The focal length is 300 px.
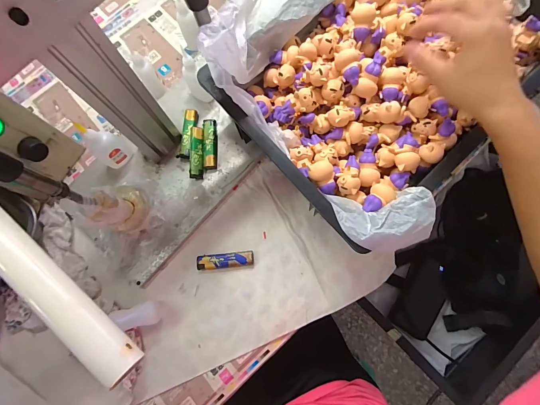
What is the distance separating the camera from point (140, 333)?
0.420m

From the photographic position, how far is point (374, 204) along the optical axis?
13.43 inches

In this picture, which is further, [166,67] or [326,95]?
[166,67]

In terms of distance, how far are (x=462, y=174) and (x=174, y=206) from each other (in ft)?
1.875

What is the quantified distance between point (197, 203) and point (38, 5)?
279 mm

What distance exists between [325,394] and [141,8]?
0.731 meters

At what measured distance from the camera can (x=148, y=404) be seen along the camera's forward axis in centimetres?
39.6

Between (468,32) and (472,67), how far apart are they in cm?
3.3

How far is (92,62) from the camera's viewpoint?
0.970 ft

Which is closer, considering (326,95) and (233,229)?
(326,95)

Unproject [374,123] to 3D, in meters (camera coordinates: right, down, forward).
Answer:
(0.140, -0.106, 0.405)

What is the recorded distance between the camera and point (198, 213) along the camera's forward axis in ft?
1.474

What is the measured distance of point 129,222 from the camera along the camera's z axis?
40.8 centimetres

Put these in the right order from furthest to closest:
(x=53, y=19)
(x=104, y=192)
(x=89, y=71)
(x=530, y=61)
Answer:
(x=530, y=61) → (x=104, y=192) → (x=89, y=71) → (x=53, y=19)

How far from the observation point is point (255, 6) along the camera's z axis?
15.68 inches

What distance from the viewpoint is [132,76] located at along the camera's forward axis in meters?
0.345

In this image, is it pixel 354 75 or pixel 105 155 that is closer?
pixel 354 75

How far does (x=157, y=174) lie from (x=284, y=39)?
274 mm

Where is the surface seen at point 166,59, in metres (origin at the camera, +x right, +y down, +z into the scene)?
(-0.185, -0.256, 0.542)

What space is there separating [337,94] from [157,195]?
29.2 cm

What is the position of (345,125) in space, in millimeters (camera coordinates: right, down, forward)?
(96, -97, 382)

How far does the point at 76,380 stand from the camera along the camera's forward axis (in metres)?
0.408

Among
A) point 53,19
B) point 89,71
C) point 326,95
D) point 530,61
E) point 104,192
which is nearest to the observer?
point 53,19
